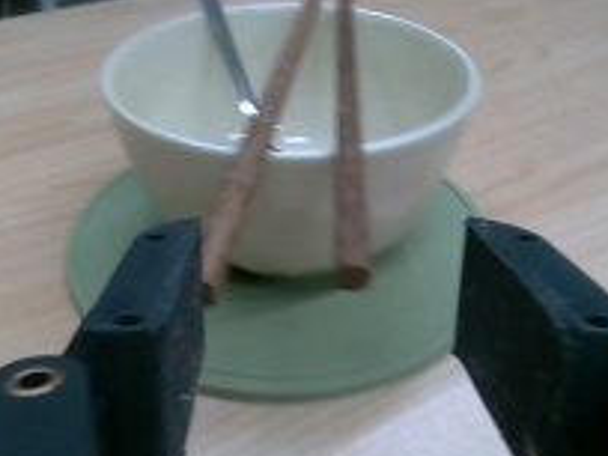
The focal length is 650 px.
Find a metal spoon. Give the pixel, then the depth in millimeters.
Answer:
(207, 1), 252 millimeters

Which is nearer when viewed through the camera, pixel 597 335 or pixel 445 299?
pixel 597 335

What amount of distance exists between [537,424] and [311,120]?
208 mm

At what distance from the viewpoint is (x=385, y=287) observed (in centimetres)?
22.6

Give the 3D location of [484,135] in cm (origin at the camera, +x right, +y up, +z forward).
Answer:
(8.8, 4.5, 32.4)

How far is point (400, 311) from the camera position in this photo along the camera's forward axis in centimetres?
21.7

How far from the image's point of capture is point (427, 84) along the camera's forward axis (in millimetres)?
240

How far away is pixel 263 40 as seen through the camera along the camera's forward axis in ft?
0.864

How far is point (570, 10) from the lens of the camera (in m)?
0.480

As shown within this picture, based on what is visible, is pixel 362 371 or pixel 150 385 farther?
pixel 362 371

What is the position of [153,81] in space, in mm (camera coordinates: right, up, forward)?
(-56, 54, 239)

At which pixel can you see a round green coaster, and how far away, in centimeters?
(308, 332), 20.8 centimeters

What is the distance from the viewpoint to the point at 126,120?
182mm

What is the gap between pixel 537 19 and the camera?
1.521 ft

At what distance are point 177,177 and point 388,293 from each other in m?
0.085

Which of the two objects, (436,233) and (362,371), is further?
(436,233)

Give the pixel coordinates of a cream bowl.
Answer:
(293,129)

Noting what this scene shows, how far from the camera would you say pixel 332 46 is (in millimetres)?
264

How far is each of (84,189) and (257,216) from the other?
12.5 cm

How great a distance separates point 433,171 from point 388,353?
2.27 inches
